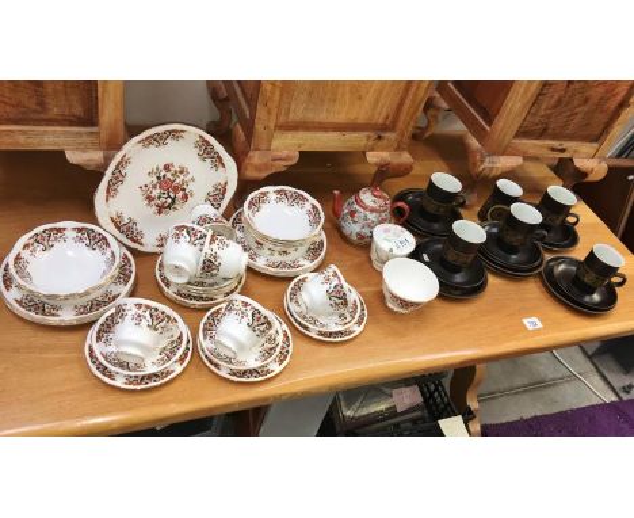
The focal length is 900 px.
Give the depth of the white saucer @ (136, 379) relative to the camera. 131 cm
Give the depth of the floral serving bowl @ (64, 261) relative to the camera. 142 cm
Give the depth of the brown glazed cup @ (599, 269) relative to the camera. 159 cm
